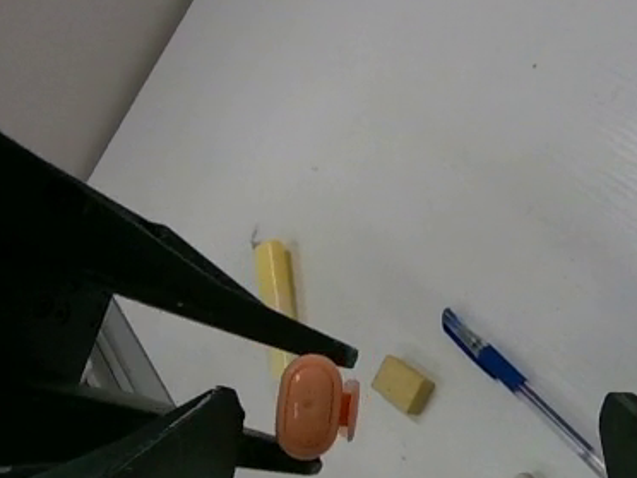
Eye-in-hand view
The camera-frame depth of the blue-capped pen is 0.36 m.
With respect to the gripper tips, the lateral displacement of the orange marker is 0.02 m left.
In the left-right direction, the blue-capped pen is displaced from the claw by 0.04 m right.
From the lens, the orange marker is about 0.16 m away.
